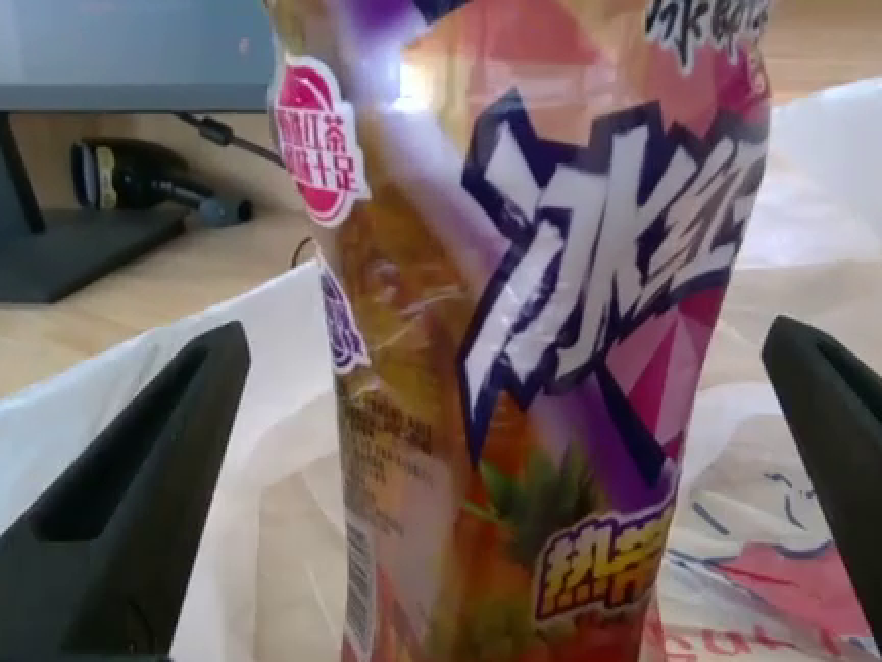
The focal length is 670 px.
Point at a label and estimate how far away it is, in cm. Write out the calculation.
Position in the image: (323, 156)
Edges: (302, 57), (336, 225)
Apparent size = √((336 − 302)² + (225 − 57)²) = 171 px
Real size ≈ 1.7 cm
Depth = focal length × real size / apparent size = 670 × 1.7 / 171 = 6.7 cm
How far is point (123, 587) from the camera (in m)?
0.074
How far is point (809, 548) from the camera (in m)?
0.186
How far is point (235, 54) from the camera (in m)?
0.383
